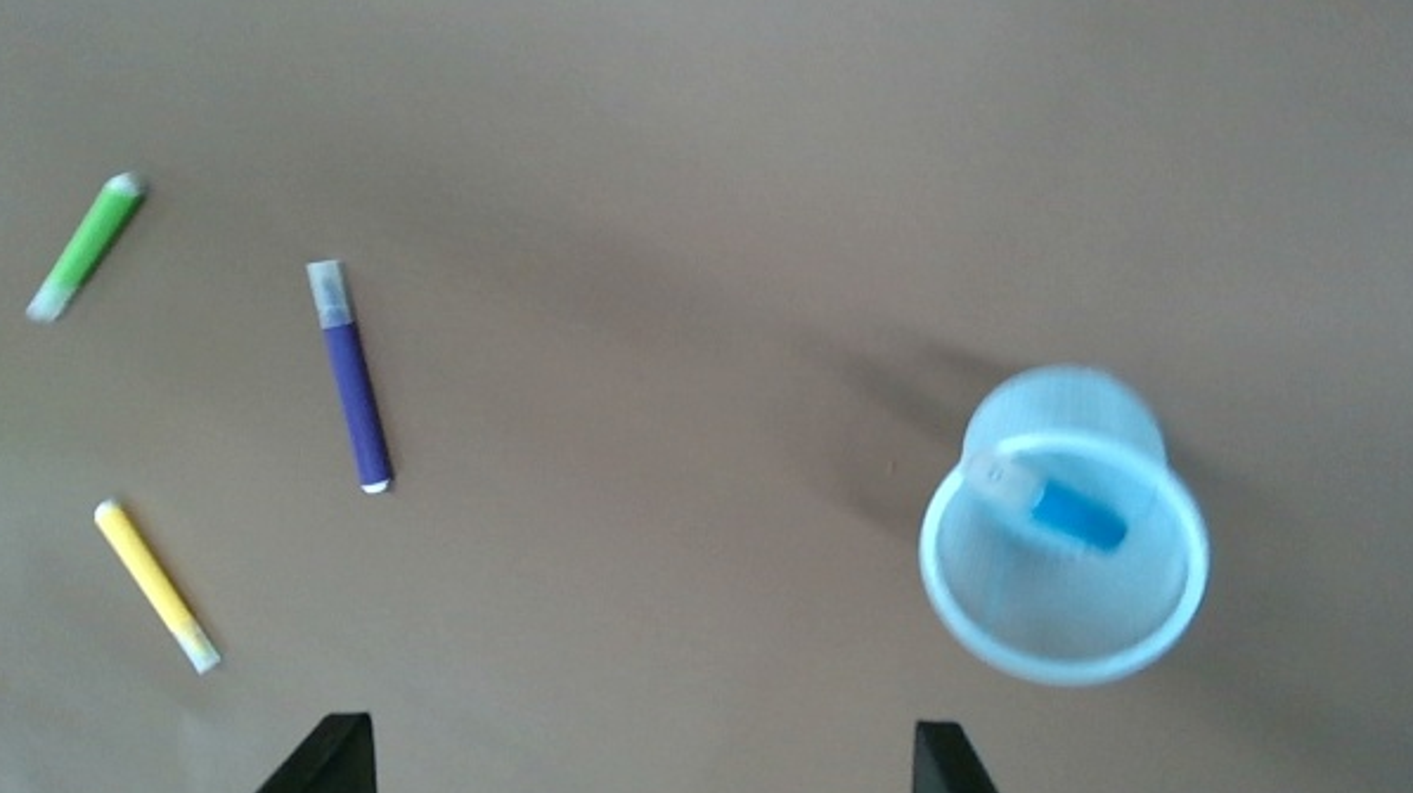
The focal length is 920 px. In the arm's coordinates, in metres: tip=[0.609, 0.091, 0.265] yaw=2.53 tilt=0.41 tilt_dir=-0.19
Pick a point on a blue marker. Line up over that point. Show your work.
Blue marker: at (1059, 517)
Going straight down, the gripper lands at: (905, 387)
Error right in the image ≈ 0.068 m
Error up in the image ≈ -0.023 m
Image right, in the arm's axes = (cos(yaw), sin(yaw)) = (cos(2.53), sin(2.53)) = (-0.819, 0.574)
Image up, in the arm's axes = (-sin(yaw), cos(yaw)) = (-0.574, -0.819)
Move = error right × image right + error up × image up = 0.068 × (-0.819, 0.574) + (-0.023) × (-0.574, -0.819) = (-0.042, 0.058) m
New position = tip + move = (0.609, 0.091) + (-0.042, 0.058) = (0.567, 0.149) m
Length of the move = √((-0.042)² + 0.058²) = 0.072 m
Already lined up (within 0.02 m)? 0.072 ≥ 0.02, so no
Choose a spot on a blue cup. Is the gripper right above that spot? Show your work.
Blue cup: at (957, 595)
Going straight down, the gripper lands at: (905, 387)
Error right in the image ≈ 0.036 m
Error up in the image ≈ -0.052 m
Image right, in the arm's axes = (cos(yaw), sin(yaw)) = (cos(2.53), sin(2.53)) = (-0.819, 0.574)
Image up, in the arm's axes = (-sin(yaw), cos(yaw)) = (-0.574, -0.819)
Move = error right × image right + error up × image up = 0.036 × (-0.819, 0.574) + (-0.052) × (-0.574, -0.819) = (0.000, 0.063) m
New position = tip + move = (0.609, 0.091) + (0.000, 0.063) = (0.609, 0.154) m
Length of the move = √(0.000² + 0.063²) = 0.063 m
Lined up (within 0.02 m)? 0.063 ≥ 0.02, so no
